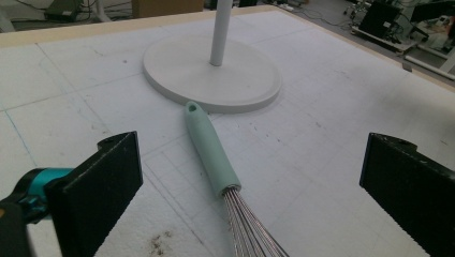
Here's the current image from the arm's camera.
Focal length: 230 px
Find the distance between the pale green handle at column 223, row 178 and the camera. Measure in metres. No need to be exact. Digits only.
0.19

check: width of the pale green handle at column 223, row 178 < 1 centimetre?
No

